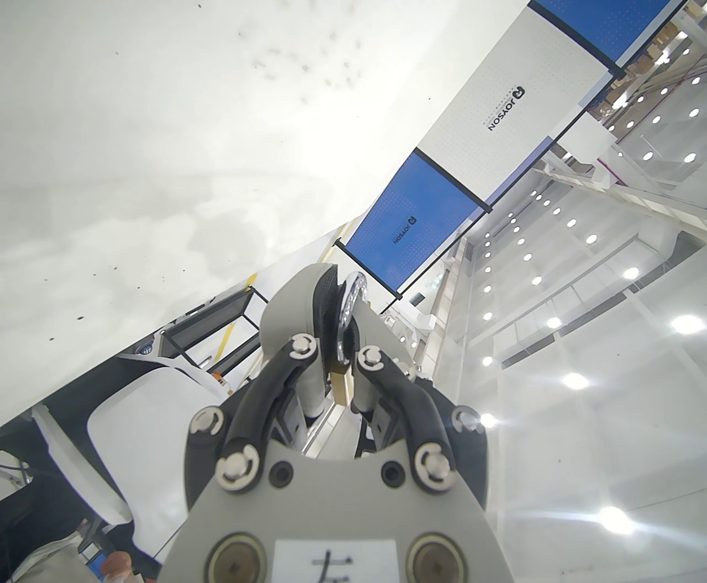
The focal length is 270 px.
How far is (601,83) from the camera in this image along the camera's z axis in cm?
192.8

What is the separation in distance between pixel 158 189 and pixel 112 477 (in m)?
0.411

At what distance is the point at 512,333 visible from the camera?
31.093 ft

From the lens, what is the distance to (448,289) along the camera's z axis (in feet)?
37.951

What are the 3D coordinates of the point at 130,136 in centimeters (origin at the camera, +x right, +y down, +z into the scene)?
(-9.2, -6.7, 10.7)

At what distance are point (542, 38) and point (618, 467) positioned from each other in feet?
29.441

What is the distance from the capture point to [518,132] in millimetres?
2361

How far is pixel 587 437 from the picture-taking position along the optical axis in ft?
21.478

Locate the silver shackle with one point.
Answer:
(351, 301)

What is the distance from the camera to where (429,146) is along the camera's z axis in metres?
2.747

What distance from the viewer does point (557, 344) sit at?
8.248 meters

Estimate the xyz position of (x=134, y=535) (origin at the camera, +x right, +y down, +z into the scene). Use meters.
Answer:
(-0.295, 0.342, 0.334)

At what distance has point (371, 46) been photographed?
181 mm

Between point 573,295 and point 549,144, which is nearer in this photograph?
point 549,144

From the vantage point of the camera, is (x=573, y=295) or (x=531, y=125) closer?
(x=531, y=125)

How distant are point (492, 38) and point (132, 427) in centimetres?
80.4

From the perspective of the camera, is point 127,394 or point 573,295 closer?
point 127,394

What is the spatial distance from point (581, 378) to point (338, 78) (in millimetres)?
10359
